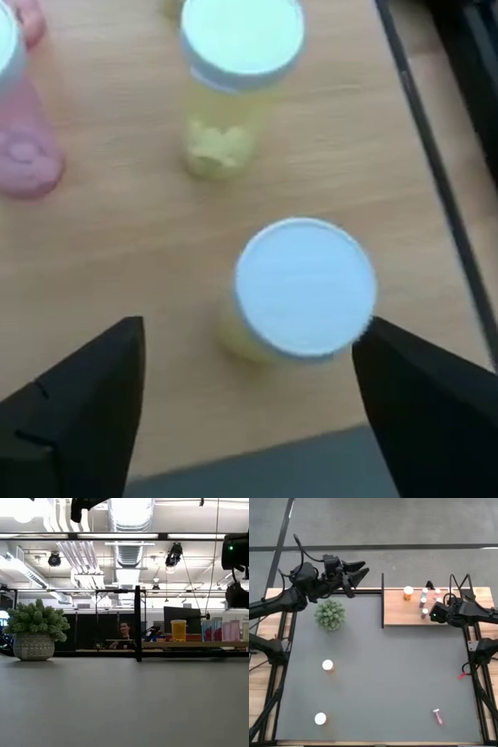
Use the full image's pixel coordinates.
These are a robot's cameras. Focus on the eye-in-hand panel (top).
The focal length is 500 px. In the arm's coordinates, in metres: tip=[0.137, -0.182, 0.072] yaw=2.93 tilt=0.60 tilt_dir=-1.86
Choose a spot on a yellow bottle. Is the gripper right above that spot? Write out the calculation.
Yellow bottle: pixel (297, 292)
Spot straight below the gripper: (259, 343)
Error right in the image ≈ 0.003 m
Error up in the image ≈ 0.008 m
Image right, in the arm's axes = (cos(yaw), sin(yaw)) = (cos(2.93), sin(2.93)) = (-0.978, 0.210)
Image up, in the arm's axes = (-sin(yaw), cos(yaw)) = (-0.210, -0.978)
Move = error right × image right + error up × image up = 0.003 × (-0.978, 0.210) + 0.008 × (-0.210, -0.978) = (-0.005, -0.007) m
New position = tip + move = (0.137, -0.182) + (-0.005, -0.007) = (0.132, -0.189) m
Length of the move = √((-0.005)² + (-0.007)²) = 0.009 m
Lined up (within 0.02 m)? 0.009 < 0.02, so yes
